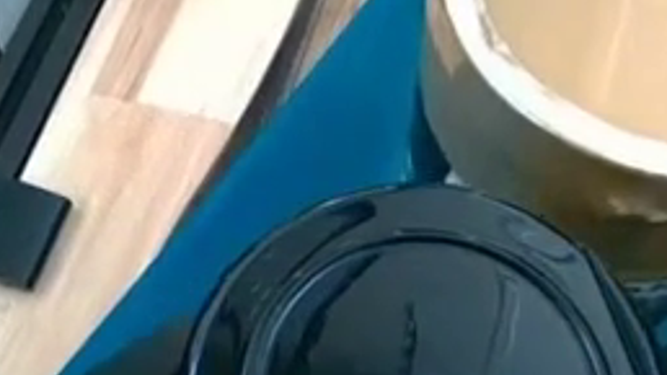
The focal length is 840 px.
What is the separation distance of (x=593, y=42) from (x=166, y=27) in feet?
0.530

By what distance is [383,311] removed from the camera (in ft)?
0.255

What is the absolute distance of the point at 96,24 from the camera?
24.1 cm

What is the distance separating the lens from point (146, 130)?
0.736 ft

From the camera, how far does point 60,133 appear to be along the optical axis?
0.224 m

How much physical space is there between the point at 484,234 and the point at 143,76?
170mm

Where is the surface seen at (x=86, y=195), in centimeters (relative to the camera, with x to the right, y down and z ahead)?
(-6.4, 0.2, 21.6)

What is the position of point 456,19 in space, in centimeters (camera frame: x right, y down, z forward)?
(1.5, -2.0, 10.1)

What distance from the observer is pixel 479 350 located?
2.99 inches

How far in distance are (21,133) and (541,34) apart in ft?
0.538

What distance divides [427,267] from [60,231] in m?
0.153

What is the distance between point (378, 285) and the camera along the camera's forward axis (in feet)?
0.259

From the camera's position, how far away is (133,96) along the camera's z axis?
0.230 meters

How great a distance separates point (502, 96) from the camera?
0.315 feet

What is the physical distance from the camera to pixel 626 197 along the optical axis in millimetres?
96

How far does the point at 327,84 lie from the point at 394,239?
0.082m

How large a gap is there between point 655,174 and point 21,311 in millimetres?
159

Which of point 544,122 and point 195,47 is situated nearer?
point 544,122

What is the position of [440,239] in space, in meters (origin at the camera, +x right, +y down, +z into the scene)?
(0.010, 0.005, 0.081)
